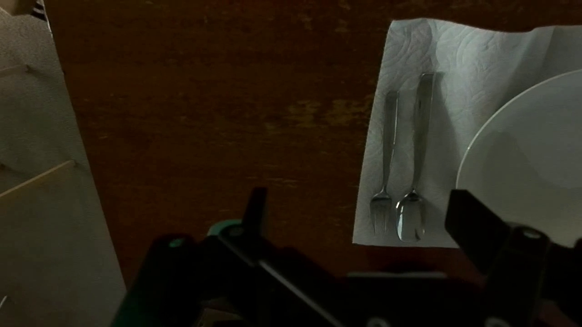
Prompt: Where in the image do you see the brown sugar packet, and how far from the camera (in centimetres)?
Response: I can't see the brown sugar packet here.

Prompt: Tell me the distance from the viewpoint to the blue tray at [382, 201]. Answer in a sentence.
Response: There isn't a blue tray in this view.

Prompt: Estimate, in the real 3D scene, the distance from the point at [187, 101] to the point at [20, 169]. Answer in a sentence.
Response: From the point at [187, 101] to the point at [20, 169] it is 143.3 cm.

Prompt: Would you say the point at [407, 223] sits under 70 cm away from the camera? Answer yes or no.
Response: yes

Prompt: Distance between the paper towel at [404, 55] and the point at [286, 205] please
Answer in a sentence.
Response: The 3D distance between the paper towel at [404, 55] and the point at [286, 205] comes to 21.8 cm.

